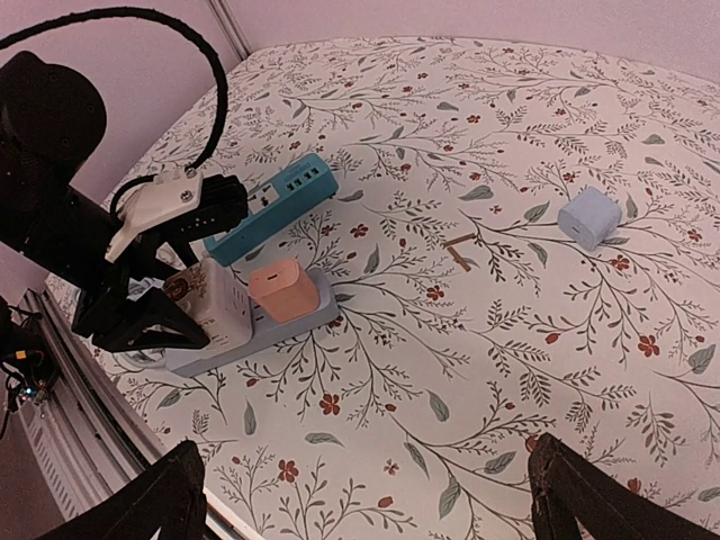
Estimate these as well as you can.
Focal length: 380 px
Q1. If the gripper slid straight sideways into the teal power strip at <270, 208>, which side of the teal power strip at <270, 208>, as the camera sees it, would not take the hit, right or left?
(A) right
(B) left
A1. (B)

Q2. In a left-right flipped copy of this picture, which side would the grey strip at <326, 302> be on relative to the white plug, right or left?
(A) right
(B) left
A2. (B)

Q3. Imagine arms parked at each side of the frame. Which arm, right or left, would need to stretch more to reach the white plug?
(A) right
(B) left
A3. (A)

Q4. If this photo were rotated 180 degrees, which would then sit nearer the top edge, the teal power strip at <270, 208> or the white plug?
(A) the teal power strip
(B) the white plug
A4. (B)

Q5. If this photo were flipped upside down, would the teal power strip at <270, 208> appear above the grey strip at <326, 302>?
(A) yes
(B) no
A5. (B)

